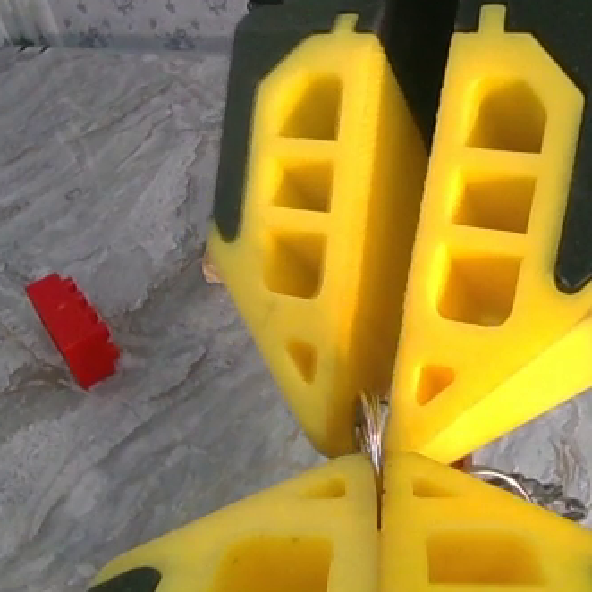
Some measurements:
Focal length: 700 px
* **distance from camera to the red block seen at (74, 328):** 35.8 cm
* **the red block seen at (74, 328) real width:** 2.5 cm
